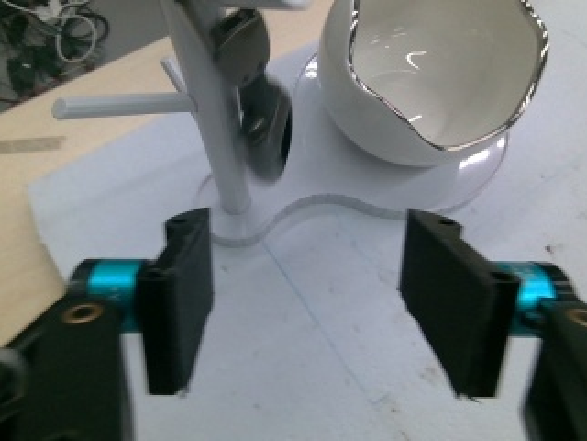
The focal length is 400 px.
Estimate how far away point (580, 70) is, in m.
0.340
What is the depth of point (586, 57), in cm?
34.4
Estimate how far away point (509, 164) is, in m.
0.307
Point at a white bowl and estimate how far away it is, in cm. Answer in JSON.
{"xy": [430, 63], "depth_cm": 29.6}
